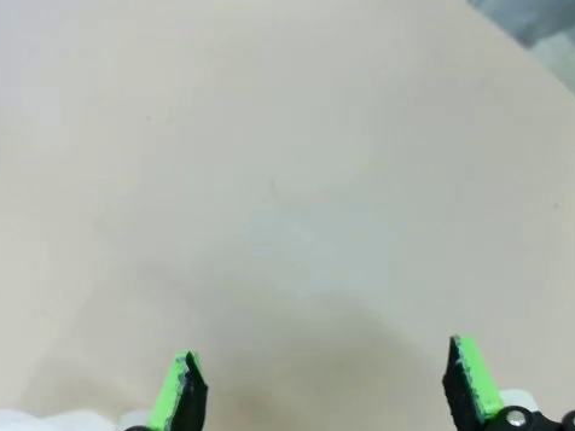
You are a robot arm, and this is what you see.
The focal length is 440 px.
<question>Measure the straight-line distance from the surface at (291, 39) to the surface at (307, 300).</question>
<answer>About 16.7 centimetres.</answer>
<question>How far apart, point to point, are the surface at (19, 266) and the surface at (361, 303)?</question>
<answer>approx 21.0 centimetres</answer>
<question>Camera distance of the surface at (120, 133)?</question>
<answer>Somewhere near 25.5 centimetres.</answer>
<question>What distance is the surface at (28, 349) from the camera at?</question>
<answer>Roughly 22.7 centimetres.</answer>
